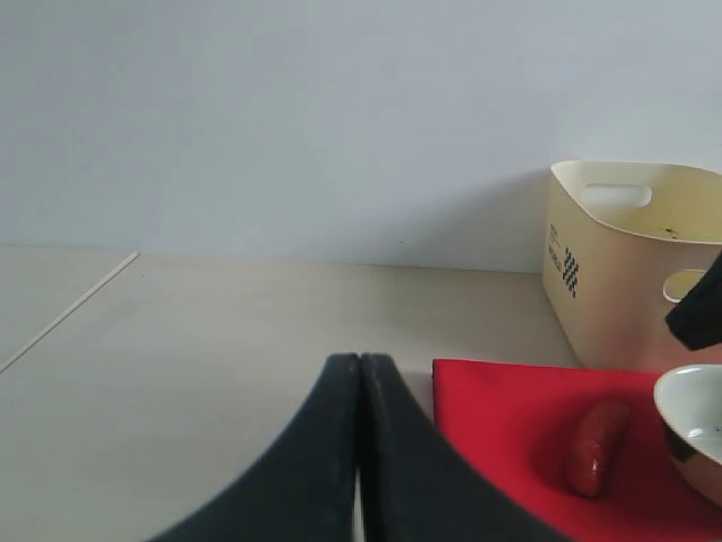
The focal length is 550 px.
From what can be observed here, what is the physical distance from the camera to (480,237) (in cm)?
65.5

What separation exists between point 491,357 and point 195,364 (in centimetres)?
26.3

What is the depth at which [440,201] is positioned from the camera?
640 millimetres

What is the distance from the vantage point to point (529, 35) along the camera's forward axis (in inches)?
21.85

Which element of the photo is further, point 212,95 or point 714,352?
point 212,95

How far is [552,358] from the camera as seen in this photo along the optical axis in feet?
1.646

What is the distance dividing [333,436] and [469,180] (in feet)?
1.861

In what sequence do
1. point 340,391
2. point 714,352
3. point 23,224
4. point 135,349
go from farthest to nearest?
point 23,224 → point 135,349 → point 714,352 → point 340,391

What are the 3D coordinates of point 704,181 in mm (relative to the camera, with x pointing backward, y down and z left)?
(-585, -67, -360)

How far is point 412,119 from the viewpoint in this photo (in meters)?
0.601

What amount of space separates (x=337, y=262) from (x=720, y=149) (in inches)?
17.10

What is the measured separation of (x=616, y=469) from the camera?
35.7cm

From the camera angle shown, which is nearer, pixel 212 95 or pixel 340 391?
pixel 340 391

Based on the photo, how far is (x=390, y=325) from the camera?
55.1 cm

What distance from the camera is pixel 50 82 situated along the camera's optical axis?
61.6 cm

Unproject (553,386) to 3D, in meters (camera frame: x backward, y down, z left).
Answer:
(-0.432, 0.109, -0.150)

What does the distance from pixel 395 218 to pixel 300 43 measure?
21.9cm

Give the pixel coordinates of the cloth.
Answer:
(509,417)
